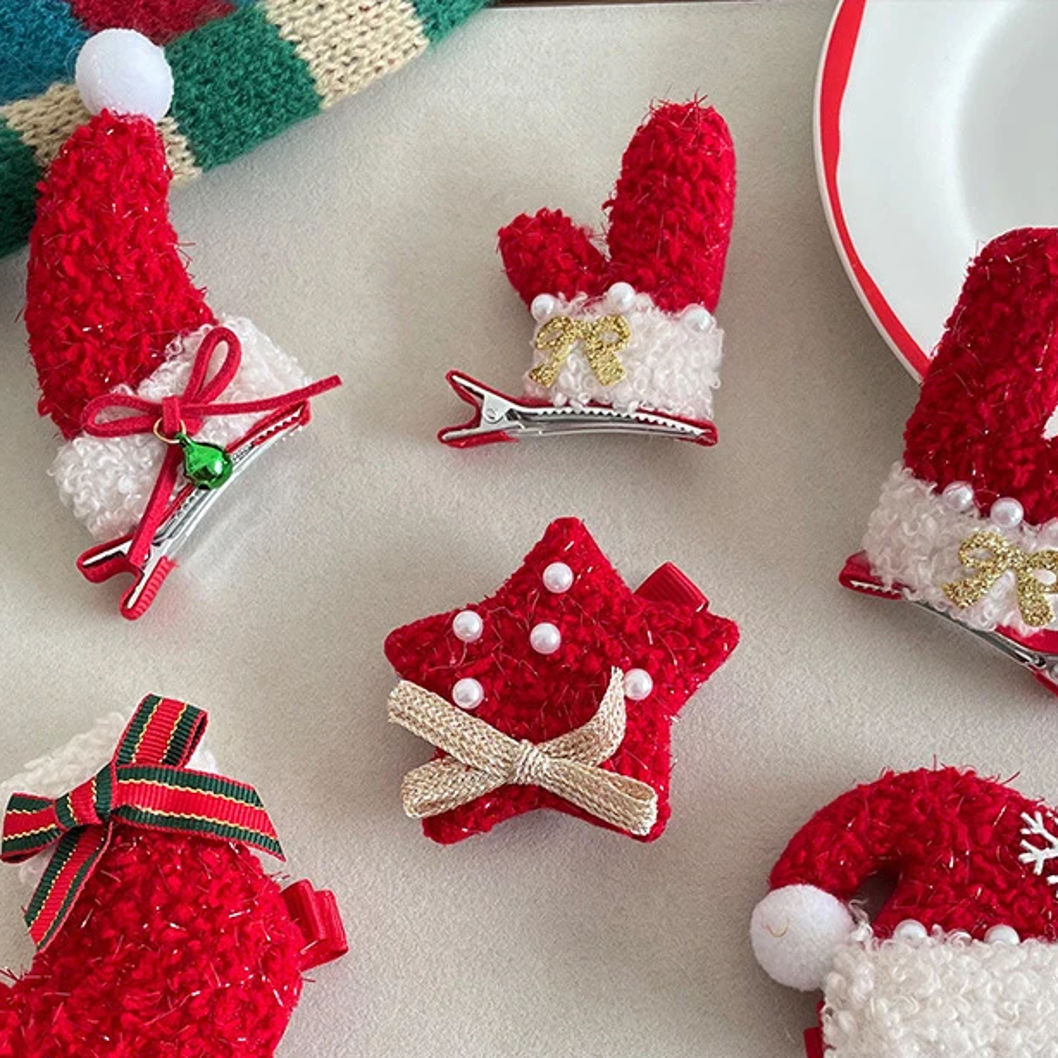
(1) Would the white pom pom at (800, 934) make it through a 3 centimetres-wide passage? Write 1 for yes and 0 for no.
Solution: 1
